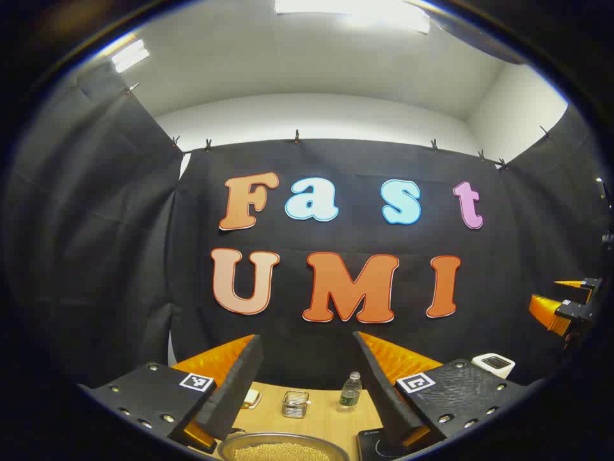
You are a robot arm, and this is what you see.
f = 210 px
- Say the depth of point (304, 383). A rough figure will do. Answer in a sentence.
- Point (304, 383) sits about 0.47 meters away.
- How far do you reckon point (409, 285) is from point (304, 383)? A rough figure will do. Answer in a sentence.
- The distance is about 0.47 meters.
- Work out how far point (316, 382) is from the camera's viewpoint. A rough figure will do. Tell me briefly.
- About 0.47 meters from the camera.
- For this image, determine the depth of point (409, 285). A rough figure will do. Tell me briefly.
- 0.51 meters from the camera.
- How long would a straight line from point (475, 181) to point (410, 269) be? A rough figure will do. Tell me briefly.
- ~0.50 meters
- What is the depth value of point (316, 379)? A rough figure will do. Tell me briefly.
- Roughly 0.47 meters from the viewpoint.
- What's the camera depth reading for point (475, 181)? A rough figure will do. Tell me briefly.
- Estimated at 0.58 meters.
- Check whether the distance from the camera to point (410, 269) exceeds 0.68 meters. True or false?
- False.
